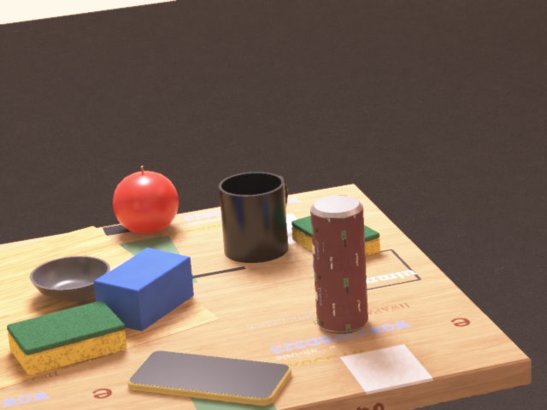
### What's the distance from my viewpoint to the surface at (172, 54) (centimeters)? A rough figure will do.
551 centimetres

### Estimate depth: the block at (146, 287). Measure in centimeters. A rough figure will do.
157 centimetres

### Judging from the image, how far is the surface at (335, 248) from the block at (146, 287) (centimeters)? A rough figure will do.
21 centimetres

### how about the can at (339, 264), is it farther than 100 centimetres from the camera
Yes or no?
yes

### Say how much deeper the surface at (382, 233) sits than the surface at (335, 248). Measure in centimeters. A rough figure will do.
27 centimetres

### Can you tell how far the surface at (32, 341) is from the camera (centimeters)? A rough figure will do.
151 centimetres

### how far away is the bowl at (68, 277) from the camera in this shot
Measure in centimeters. A rough figure will do.
170 centimetres

### From this vantage point, how far off is the mug at (254, 217) (centimeters)? A rough figure will do.
170 centimetres

